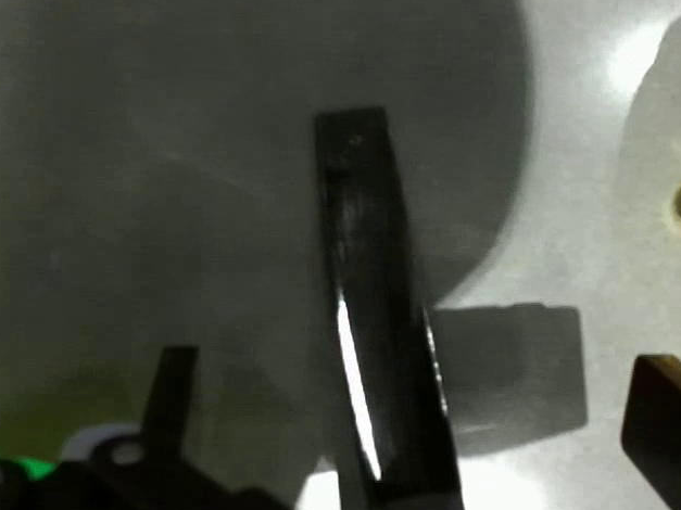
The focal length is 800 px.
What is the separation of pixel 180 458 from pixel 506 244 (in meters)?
0.105

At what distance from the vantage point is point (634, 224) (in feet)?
0.652

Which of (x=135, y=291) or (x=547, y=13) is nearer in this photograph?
(x=135, y=291)

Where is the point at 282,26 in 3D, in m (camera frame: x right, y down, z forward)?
(-0.013, -0.050, 0.179)

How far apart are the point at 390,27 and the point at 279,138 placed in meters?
0.036

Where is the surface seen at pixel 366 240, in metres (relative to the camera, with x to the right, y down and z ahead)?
(0.006, -0.003, 0.179)

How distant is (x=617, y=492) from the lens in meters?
0.198

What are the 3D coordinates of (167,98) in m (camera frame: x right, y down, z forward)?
(-0.038, -0.034, 0.173)

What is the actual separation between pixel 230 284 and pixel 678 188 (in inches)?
4.35

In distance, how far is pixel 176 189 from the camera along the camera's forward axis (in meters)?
0.173

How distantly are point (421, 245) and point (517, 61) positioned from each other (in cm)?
4.8

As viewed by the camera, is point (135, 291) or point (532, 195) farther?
point (532, 195)

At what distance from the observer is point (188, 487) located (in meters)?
0.104

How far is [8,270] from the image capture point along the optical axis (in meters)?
0.165

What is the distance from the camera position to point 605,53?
7.74 inches

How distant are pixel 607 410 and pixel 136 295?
11.6 centimetres

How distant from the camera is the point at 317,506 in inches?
7.11

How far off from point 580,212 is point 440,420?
0.061 metres

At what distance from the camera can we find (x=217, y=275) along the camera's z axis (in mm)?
175

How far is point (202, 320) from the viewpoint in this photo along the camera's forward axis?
0.175 m
